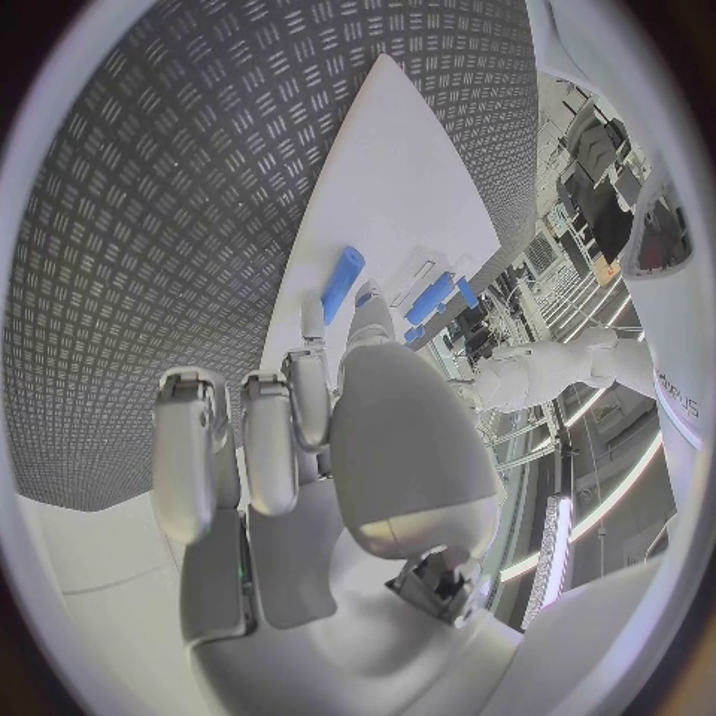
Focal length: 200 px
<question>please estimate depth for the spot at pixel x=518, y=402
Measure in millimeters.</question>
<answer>~320 millimeters.</answer>
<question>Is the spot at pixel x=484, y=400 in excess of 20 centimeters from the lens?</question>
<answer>Yep.</answer>
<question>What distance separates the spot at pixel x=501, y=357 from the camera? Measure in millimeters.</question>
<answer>~356 millimeters.</answer>
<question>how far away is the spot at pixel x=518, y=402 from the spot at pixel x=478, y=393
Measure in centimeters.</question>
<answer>~8.9 centimeters.</answer>
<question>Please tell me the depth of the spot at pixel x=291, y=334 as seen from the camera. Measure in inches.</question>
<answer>~6.4 inches.</answer>
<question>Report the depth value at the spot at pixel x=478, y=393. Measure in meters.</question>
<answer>~0.374 meters.</answer>
